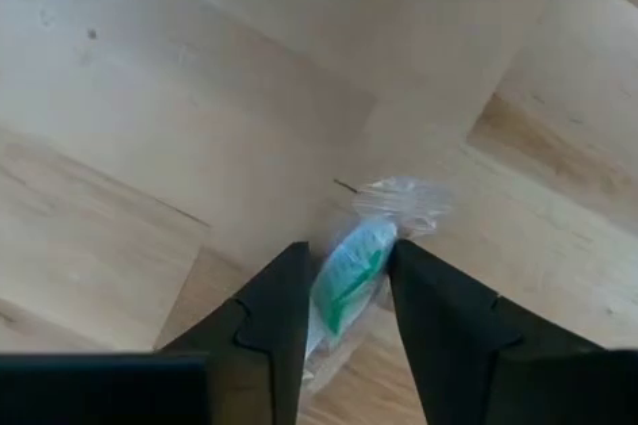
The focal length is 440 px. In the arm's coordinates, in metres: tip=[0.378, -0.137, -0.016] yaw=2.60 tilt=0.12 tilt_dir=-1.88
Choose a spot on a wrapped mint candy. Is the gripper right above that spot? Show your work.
Wrapped mint candy: pixel (346, 275)
Going straight down, the gripper lands at: (357, 255)
Error right in the image: about -0.003 m
Error up in the image: about 0.001 m
Image right, in the arm's axes = (cos(yaw), sin(yaw)) = (cos(2.60), sin(2.60)) = (-0.857, 0.516)
Image up, in the arm's axes = (-sin(yaw), cos(yaw)) = (-0.516, -0.857)
Move = error right * image right + error up * image up = -0.003 * (-0.857, 0.516) + 0.001 * (-0.516, -0.857) = (0.002, -0.002) m
Target = tip + move = (0.378, -0.137) + (0.002, -0.002) = (0.380, -0.139) m
Distance to move = sqrt(0.002^2 + (-0.002)^2) = 0.003 m
Lined up (within 0.02 m)? 0.003 < 0.02, so yes
